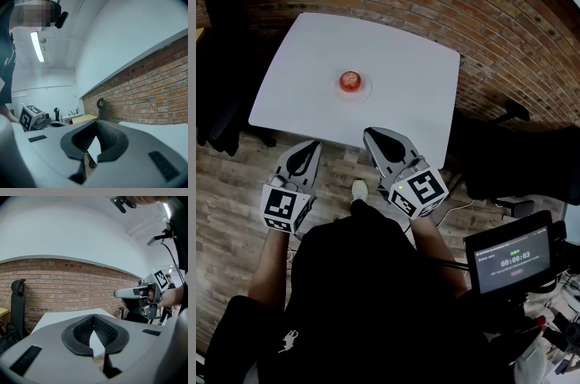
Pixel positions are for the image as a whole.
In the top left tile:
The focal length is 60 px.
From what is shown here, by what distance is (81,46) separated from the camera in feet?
5.371

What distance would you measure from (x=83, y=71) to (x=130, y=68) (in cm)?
129.4

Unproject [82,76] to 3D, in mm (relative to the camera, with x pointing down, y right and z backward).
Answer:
(-524, -349, -1662)

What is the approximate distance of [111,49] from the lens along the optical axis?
1.909ft

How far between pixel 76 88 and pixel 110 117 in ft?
6.717

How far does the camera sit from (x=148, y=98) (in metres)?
0.403

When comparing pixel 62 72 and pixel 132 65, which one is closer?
pixel 132 65

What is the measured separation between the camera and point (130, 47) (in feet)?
1.231

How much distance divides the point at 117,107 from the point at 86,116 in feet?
3.284

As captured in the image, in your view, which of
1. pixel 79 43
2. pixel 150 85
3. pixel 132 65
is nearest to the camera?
pixel 150 85

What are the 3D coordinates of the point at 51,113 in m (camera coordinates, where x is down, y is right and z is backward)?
(0.729, -1.582, -1.779)

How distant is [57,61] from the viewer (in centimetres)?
201.4

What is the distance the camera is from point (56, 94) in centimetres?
205.4

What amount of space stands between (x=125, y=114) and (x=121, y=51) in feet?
2.570

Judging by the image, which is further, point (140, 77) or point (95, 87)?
point (95, 87)

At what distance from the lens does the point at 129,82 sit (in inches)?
22.70

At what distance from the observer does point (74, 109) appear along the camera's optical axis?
2221 mm
